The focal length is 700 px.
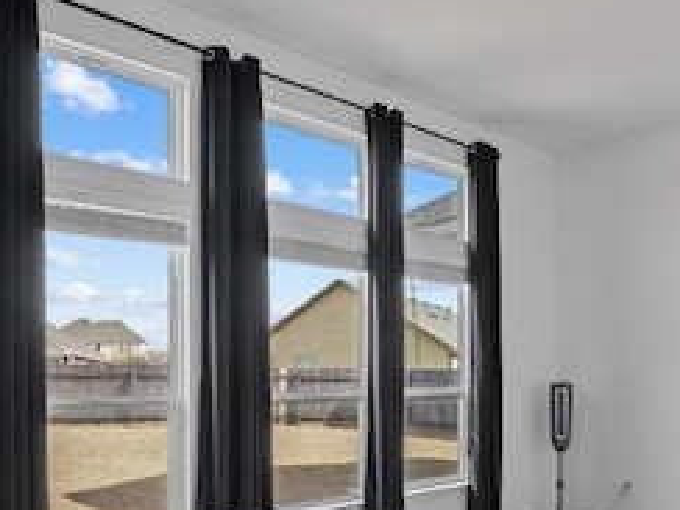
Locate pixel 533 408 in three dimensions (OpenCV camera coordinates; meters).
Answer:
(1.62, 1.28, 5.48)

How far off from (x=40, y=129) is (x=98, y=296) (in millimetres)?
774

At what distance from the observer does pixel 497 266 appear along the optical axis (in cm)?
521

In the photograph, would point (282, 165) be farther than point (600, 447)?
No

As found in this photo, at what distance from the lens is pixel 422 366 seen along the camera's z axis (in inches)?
199

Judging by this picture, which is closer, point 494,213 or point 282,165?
point 282,165

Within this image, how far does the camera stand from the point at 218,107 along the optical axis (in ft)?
12.8

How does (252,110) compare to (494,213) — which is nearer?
(252,110)

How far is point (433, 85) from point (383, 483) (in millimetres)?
2599

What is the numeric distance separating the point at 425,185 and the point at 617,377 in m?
2.15

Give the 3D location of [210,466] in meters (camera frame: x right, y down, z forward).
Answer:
(-0.63, 1.09, 3.50)

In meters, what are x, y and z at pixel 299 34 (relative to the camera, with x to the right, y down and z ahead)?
(-0.18, -1.16, 4.19)

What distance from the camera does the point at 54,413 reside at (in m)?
3.26

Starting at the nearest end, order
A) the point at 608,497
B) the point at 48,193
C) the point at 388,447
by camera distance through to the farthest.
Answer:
the point at 48,193 → the point at 388,447 → the point at 608,497

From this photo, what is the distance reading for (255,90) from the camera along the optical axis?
4.02m

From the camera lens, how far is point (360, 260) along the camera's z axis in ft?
14.8

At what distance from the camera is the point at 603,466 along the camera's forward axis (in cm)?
524

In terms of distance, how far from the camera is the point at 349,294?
180 inches

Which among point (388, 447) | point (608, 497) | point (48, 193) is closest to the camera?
point (48, 193)

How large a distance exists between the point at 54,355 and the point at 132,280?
554 mm

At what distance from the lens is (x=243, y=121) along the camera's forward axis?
3.95 m

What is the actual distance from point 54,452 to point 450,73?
313cm

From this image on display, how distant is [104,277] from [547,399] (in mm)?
3635
